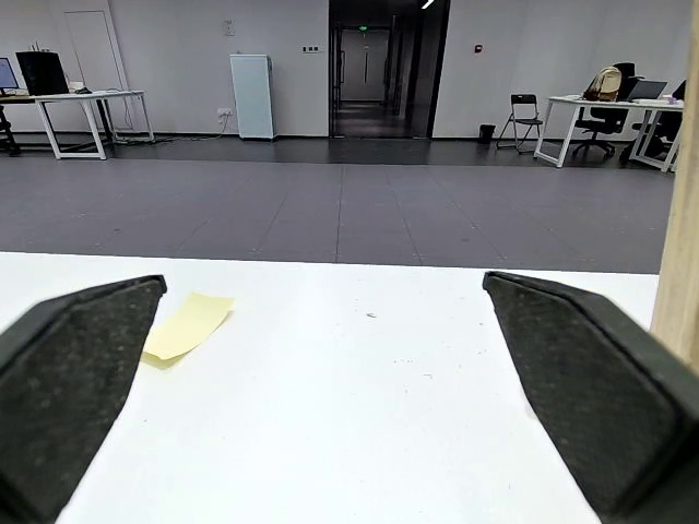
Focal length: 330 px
What's the range from the camera to the yellow note located at (188,325)?
A. 234.2cm B. 29.6cm C. 117.5cm D. 59.0cm
Answer:
B
Estimate the camera's range to the surface at (210,473).
A. 12.0cm B. 18.9cm
Answer:
B
Who's closer to the camera, the surface at (264,379) or the surface at (66,463)?
A. the surface at (66,463) B. the surface at (264,379)
Answer:
A
